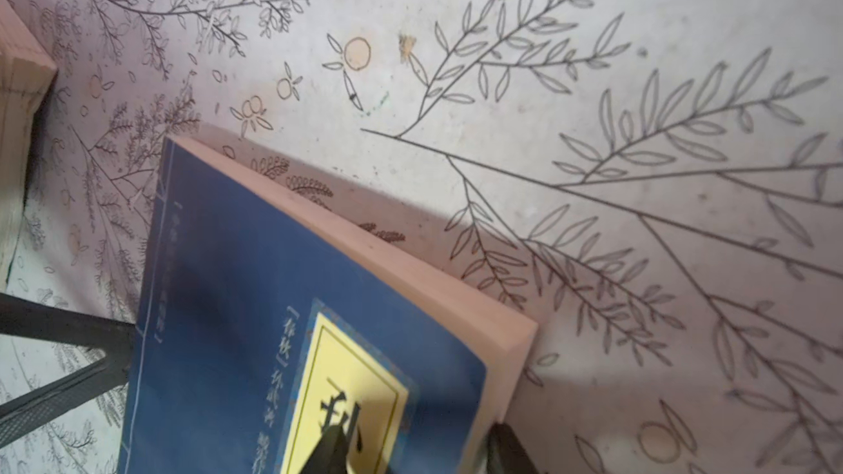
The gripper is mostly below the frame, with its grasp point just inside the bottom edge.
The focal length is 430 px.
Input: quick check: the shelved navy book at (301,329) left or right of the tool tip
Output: left
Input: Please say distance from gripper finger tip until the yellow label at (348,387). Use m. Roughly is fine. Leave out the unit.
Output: 0.02
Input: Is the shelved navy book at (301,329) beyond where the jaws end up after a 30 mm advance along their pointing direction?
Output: nope
